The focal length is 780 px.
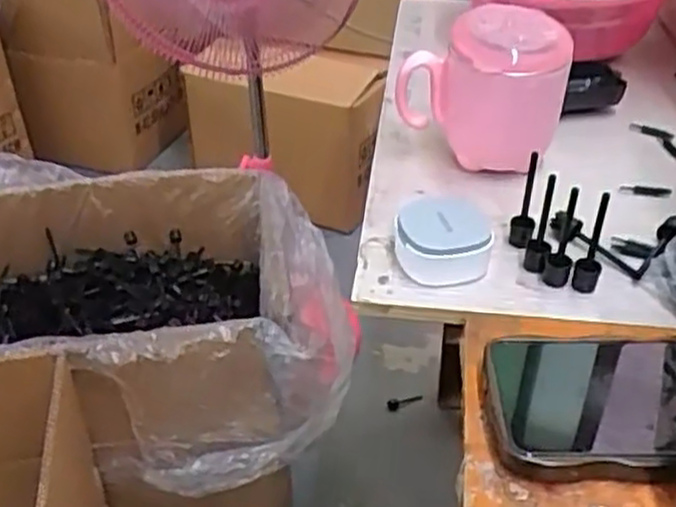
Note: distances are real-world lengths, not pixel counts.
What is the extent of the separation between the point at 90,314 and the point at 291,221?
11.71 inches

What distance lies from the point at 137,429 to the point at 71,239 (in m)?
0.365

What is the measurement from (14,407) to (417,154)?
1.821 ft

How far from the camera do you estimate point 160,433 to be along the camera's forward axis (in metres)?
0.854

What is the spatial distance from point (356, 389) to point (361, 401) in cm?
3.4

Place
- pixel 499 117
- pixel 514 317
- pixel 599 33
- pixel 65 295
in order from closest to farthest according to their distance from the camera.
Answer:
pixel 514 317 < pixel 499 117 < pixel 599 33 < pixel 65 295

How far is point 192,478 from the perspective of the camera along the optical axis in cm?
83.8

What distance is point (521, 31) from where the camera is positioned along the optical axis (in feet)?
1.619

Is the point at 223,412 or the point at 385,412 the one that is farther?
the point at 385,412

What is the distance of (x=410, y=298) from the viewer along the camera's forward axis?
1.469 ft

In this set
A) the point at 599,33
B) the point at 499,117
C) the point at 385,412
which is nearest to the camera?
the point at 499,117

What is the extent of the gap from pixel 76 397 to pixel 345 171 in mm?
953

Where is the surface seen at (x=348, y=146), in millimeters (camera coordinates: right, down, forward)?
(22, -223, 1629)

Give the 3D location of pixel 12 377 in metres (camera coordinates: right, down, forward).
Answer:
(-0.352, 0.134, 0.839)

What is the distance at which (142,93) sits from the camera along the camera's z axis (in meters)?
1.847

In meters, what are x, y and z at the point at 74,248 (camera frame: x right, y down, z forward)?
(-0.373, -0.007, 1.100)

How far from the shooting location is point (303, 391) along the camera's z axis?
0.895 metres

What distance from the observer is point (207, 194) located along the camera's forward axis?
108.5 cm

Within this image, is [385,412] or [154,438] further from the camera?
[385,412]

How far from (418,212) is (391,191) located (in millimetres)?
64

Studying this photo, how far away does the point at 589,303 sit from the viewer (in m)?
0.448

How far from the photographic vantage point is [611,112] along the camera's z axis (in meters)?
0.613

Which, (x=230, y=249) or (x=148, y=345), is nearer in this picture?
(x=148, y=345)
